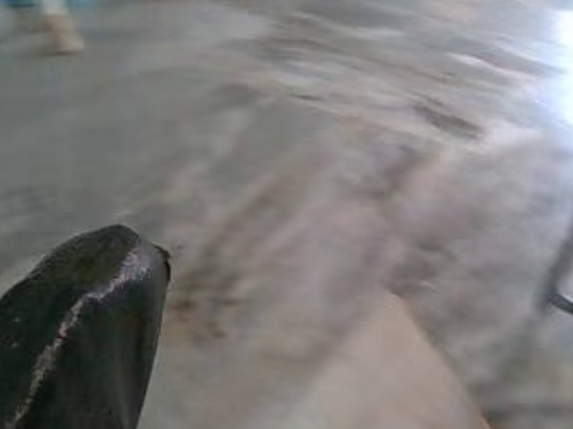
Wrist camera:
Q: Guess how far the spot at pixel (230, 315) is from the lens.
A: About 1.076 meters.
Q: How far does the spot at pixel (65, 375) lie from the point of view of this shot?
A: About 0.068 meters.
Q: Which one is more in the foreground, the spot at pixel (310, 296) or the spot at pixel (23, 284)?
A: The spot at pixel (23, 284).
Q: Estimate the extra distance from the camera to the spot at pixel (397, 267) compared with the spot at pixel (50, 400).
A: About 1.085 meters.
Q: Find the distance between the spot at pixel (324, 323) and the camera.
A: About 1.056 meters.
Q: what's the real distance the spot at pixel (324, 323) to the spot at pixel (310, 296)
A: About 0.061 meters.
